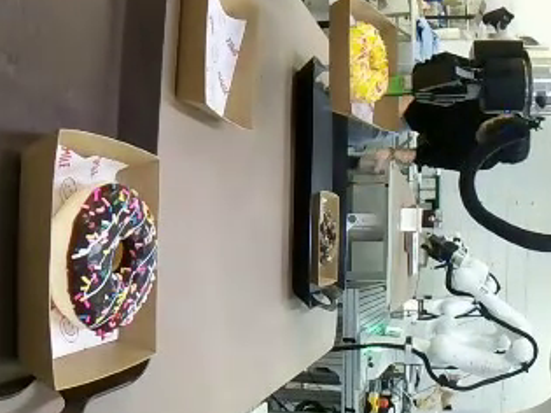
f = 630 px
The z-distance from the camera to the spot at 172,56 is fifty-five centimetres.
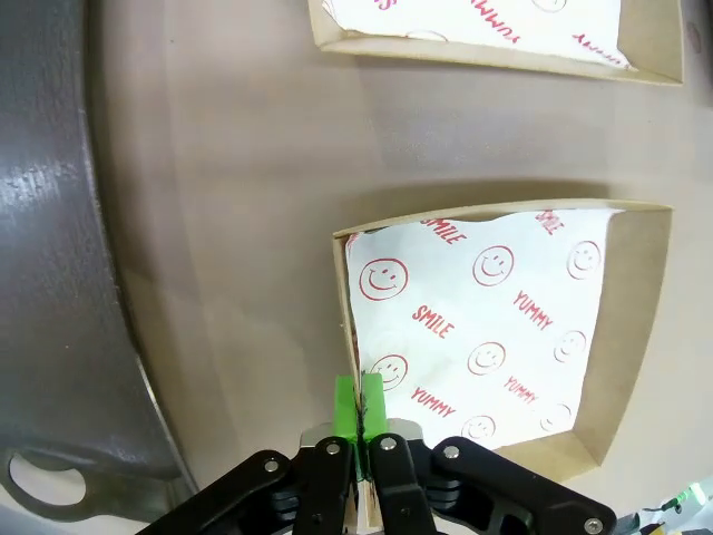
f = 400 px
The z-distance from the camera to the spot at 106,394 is seventeen centimetres.
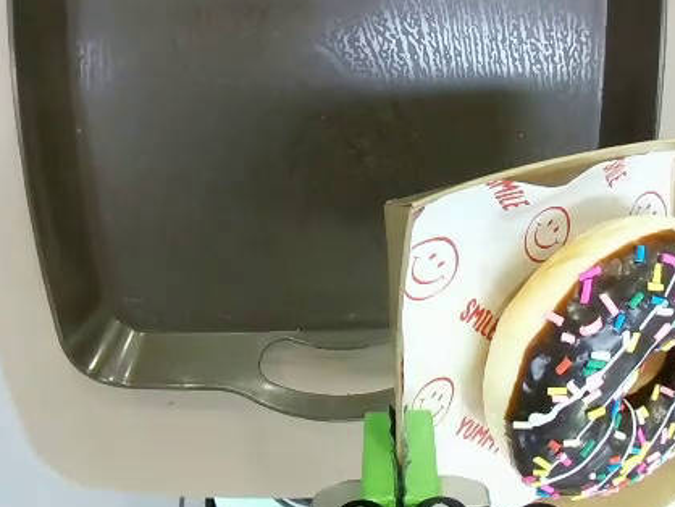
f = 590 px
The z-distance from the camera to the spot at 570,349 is fourteen centimetres.
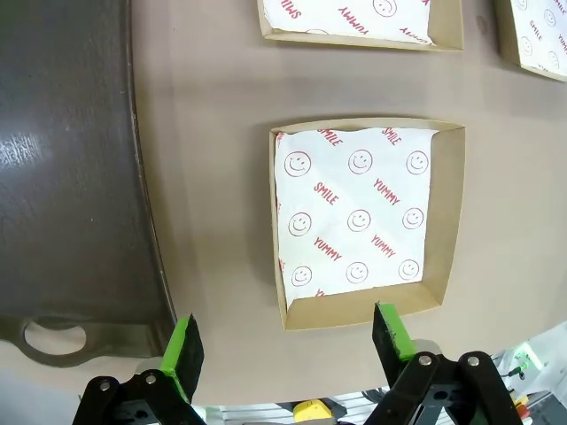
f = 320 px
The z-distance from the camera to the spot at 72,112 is eighteen centimetres.
